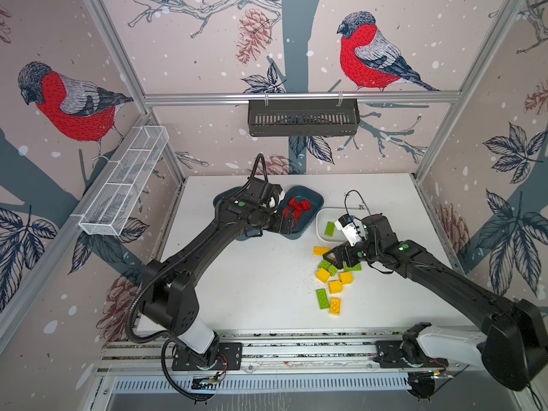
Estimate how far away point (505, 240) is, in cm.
76.8
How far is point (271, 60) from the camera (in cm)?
89.8
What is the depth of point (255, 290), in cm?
88.9
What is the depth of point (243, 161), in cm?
123.6
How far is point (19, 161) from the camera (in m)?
0.56
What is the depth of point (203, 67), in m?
0.91
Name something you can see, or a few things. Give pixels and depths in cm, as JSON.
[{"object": "white mesh wire shelf", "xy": [124, 179], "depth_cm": 81.0}, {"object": "black hanging wire basket", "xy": [266, 117], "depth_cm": 97.4}]
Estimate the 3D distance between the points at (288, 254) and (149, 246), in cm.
57.3
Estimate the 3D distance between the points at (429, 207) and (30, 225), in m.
1.40
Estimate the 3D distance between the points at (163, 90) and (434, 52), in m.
0.99
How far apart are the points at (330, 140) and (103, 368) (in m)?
1.14
